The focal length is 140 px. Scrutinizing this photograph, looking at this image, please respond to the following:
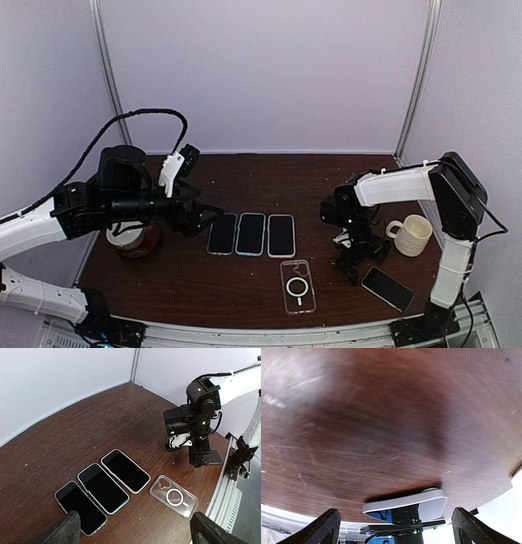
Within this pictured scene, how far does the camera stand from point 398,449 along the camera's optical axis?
65mm

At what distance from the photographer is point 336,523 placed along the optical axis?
92mm

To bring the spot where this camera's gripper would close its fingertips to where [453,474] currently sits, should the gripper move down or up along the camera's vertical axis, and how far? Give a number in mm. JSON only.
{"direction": "up", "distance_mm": 33}

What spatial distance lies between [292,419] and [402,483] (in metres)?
0.077

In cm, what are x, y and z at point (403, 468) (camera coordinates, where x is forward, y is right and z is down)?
(7.8, 0.5, 1.3)

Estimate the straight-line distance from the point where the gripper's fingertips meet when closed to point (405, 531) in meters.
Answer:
0.186

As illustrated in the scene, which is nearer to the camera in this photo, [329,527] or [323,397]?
[323,397]

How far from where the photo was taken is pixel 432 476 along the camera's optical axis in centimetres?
9.2

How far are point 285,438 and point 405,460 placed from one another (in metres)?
0.060

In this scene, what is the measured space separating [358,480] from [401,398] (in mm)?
59

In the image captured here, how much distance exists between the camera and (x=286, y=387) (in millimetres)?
33

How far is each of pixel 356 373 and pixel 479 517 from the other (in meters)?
0.451

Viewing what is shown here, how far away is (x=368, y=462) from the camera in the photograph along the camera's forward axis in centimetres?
7.0

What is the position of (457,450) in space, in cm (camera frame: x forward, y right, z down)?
(7.3, 3.6, 0.3)

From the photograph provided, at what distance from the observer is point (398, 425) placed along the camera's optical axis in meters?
0.053

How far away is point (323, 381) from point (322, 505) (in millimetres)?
127

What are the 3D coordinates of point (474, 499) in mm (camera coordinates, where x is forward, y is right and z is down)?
(200, 140, 95)

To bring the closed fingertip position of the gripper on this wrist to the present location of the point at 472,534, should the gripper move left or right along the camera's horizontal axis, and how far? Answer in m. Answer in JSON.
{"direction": "right", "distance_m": 0.047}

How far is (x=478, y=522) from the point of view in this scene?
2.51 inches

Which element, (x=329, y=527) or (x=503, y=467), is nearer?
(x=329, y=527)

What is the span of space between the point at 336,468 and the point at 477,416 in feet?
0.248

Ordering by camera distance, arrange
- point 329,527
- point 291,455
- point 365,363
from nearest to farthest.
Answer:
point 365,363 < point 291,455 < point 329,527

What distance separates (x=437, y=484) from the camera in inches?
4.16

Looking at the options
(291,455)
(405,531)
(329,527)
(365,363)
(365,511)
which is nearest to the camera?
(365,363)

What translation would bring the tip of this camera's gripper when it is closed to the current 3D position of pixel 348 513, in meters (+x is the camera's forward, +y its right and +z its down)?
(0.053, -0.056, 0.026)

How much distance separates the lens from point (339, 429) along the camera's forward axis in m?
0.051
